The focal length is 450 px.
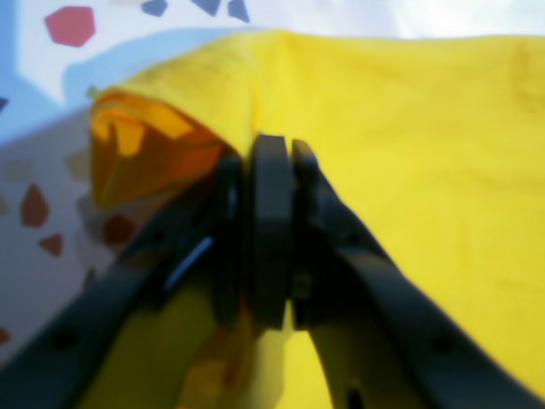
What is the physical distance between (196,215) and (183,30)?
75 millimetres

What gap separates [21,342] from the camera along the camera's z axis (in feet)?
0.417

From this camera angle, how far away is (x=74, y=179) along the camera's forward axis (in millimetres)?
131

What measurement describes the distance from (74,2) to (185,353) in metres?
0.106

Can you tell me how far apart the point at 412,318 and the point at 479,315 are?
0.118m

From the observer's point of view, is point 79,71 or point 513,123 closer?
point 79,71

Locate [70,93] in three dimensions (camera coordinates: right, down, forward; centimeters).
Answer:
(-6.0, -3.3, 13.1)

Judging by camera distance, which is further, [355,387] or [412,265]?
[412,265]

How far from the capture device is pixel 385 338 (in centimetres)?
6.8

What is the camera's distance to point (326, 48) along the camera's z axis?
15.2cm

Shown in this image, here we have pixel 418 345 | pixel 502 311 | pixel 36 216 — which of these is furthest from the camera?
pixel 502 311

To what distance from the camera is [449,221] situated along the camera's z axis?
0.167 m

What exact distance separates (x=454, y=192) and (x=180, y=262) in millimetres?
121

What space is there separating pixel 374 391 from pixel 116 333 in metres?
0.042

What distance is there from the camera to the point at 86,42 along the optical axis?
0.132m

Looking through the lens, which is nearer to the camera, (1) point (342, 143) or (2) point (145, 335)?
(2) point (145, 335)

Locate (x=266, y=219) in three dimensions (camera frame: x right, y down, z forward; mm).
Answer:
(-1, 3, 92)

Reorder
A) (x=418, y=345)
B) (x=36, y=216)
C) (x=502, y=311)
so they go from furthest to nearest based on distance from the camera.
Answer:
(x=502, y=311)
(x=36, y=216)
(x=418, y=345)

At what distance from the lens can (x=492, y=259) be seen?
173 mm

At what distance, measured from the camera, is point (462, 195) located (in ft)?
0.555

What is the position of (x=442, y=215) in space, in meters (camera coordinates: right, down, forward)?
(0.063, 0.004, 0.166)

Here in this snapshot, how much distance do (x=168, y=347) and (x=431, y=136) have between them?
0.123 meters

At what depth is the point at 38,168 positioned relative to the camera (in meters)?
0.128
